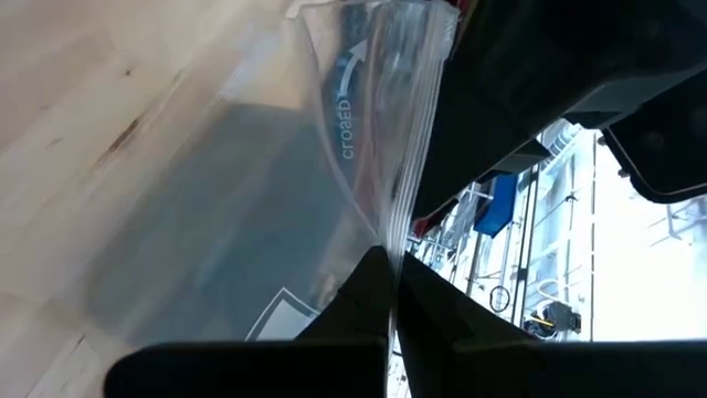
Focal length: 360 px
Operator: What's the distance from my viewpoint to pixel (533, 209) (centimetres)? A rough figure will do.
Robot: 399
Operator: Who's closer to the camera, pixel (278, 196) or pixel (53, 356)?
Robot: pixel (53, 356)
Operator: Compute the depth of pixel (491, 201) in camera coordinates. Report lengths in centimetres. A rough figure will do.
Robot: 294
